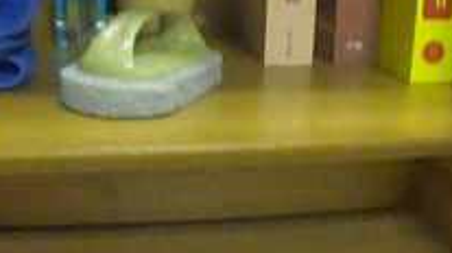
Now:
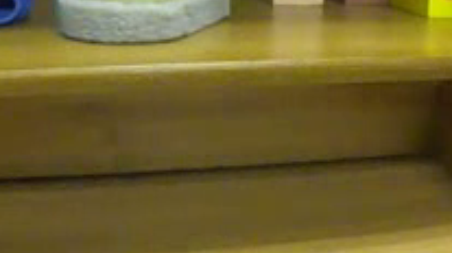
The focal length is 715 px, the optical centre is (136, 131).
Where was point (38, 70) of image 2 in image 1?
[41, 151]
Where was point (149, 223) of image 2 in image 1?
out of view
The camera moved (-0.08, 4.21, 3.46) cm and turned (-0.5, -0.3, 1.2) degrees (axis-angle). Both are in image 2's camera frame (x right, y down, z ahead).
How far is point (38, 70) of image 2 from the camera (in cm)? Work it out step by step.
In image 1: (41, 151)
Lens distortion: too large to triangulate
Depth ~ 34.5 cm
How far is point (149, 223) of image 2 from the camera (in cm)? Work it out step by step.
In image 1: out of view, so can't triangulate
Depth ~ 45.3 cm
